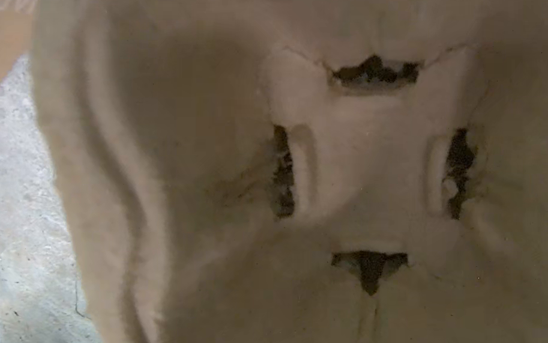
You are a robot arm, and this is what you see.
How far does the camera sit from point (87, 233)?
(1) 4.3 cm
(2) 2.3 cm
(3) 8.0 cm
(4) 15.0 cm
(3)
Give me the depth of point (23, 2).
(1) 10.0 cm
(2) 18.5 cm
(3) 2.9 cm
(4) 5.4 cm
(2)
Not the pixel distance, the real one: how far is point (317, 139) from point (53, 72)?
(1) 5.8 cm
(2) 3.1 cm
(1)
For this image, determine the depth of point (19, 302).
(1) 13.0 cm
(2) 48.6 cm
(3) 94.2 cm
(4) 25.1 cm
(4)
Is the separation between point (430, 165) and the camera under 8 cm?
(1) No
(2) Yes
(1)
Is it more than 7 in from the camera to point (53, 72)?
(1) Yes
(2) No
(2)
